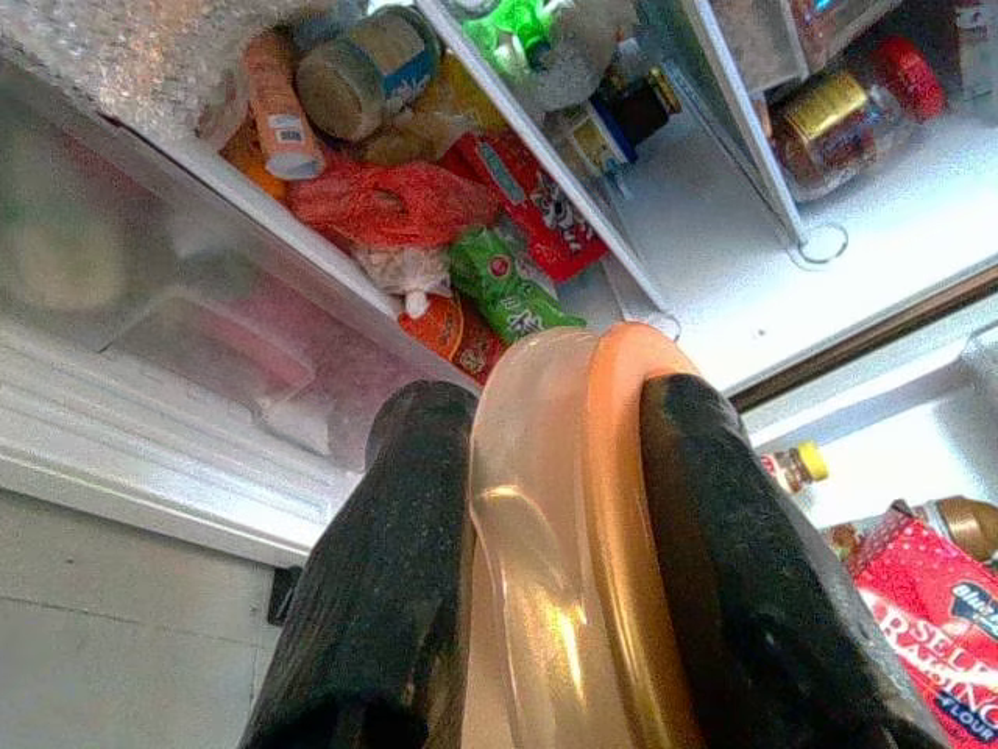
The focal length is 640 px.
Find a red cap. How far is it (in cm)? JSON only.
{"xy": [913, 81], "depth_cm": 54.4}
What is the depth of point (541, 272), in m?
0.628
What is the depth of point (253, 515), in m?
0.661
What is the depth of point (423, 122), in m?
0.579
